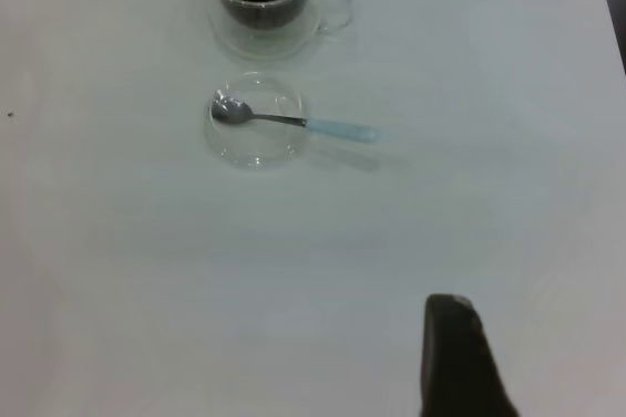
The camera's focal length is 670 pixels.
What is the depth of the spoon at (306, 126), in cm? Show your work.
Physical size ≈ 13.2 cm
Edge pixels: (212, 104), (369, 142)
Size in the image = √((369 - 212)² + (142 - 104)²) = 162 px
Distance from the camera = focal length × physical size / size in the image = 670 × 13.2 / 162 = 54.6 cm
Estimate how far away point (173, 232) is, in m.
0.50
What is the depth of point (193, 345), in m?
0.46
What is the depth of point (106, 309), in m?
0.47
